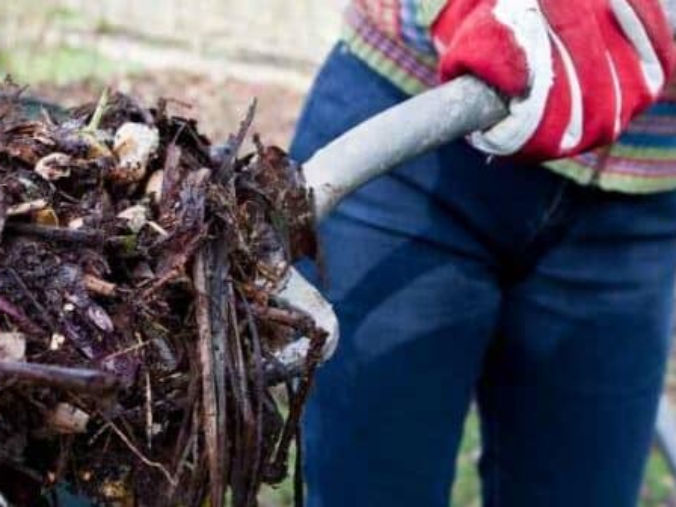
> Which object lies further away from the lens, the point at (118,237) or the red garden glove?
the red garden glove
> Estimate how far from the lens the point at (263,221) is. In inches, please. No need to be exact.
26 inches
> How far is the point at (485,76) from me, looking through this camera? In inches, please. No need to be exact.
29 inches
> Tell me how far into the scene the point at (636,371) sits, measured from the camera. In inches, please. No need to be exact.
37 inches
> Could you work out the distance between the red garden glove near (554,52) and the point at (636,371)? In inches, please. No need to be exact.
11 inches
